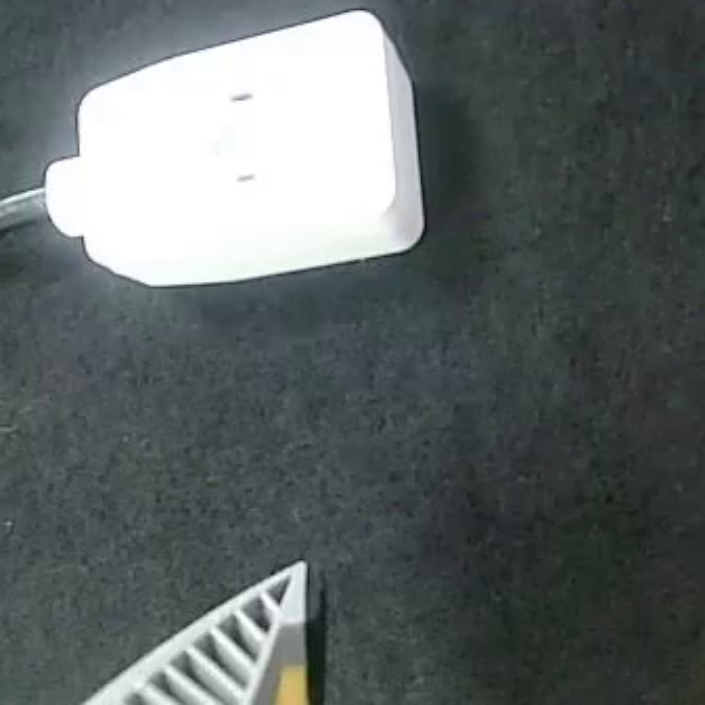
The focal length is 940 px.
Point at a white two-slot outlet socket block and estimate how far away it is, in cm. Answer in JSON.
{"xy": [239, 155], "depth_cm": 11.7}
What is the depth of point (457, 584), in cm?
12.2
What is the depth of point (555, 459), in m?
0.12
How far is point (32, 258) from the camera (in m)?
0.15
